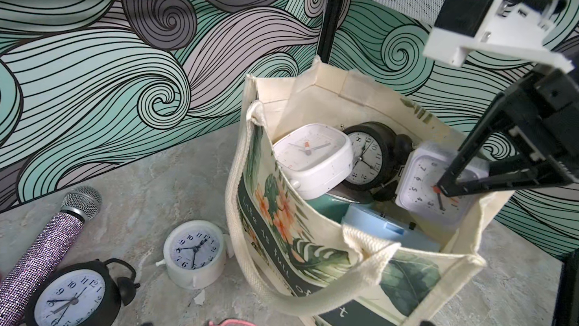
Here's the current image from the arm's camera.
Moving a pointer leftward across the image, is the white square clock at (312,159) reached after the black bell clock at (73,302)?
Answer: no
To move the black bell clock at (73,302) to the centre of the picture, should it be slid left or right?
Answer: right
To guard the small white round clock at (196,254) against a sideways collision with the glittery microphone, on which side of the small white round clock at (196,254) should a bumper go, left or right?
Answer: left
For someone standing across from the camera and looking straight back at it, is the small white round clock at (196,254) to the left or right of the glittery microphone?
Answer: left
